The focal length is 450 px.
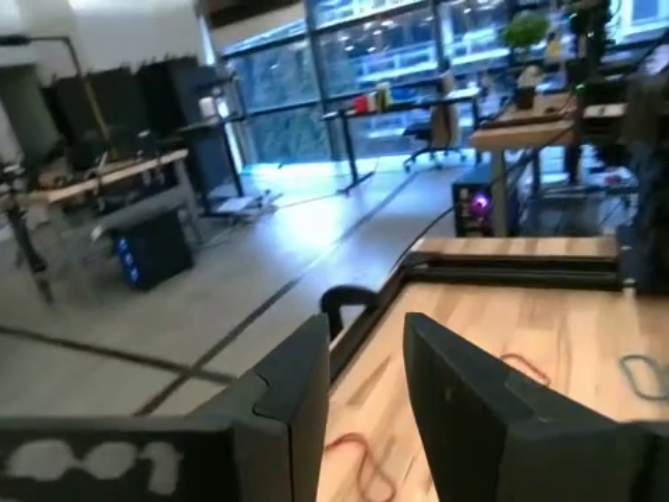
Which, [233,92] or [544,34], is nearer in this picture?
[544,34]

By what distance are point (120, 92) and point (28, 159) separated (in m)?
1.319

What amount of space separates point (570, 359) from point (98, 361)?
2631 millimetres

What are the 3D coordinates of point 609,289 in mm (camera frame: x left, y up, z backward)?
(-373, -52, -612)

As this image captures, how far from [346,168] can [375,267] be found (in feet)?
8.476

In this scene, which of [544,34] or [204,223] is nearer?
[544,34]

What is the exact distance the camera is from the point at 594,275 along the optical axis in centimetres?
62.6

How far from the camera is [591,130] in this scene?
46.9 centimetres

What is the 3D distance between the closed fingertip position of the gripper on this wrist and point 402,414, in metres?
0.397

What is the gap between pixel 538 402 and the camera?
6.4cm

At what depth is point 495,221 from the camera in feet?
6.666

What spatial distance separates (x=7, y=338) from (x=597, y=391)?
3.683 metres

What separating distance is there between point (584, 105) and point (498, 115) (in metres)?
1.895

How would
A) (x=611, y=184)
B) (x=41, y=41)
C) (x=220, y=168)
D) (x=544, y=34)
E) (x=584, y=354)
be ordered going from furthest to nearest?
(x=220, y=168) > (x=41, y=41) > (x=611, y=184) > (x=544, y=34) > (x=584, y=354)

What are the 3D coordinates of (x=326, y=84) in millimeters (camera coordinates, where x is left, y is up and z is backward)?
(89, 1877, -5100)

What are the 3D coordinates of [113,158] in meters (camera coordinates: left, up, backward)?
(1.875, 0.786, -3.796)

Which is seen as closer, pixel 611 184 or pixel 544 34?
pixel 544 34

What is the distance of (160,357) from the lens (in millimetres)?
2435

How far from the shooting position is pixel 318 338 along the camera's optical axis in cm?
9.1

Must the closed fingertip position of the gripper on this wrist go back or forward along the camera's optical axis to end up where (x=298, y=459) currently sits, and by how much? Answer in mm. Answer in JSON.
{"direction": "back", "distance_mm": 49}

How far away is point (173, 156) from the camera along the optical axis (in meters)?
3.758

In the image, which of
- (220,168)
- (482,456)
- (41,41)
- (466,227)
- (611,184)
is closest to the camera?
(482,456)

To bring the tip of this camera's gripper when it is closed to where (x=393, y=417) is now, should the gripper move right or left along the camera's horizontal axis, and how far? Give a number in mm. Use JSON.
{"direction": "right", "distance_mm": 53}

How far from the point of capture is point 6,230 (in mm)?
4861

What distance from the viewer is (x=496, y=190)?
6.362ft

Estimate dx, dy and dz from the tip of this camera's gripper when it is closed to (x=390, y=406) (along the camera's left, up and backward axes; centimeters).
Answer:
(-5.2, -14.8, -37.7)

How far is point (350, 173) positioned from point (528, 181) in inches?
94.09
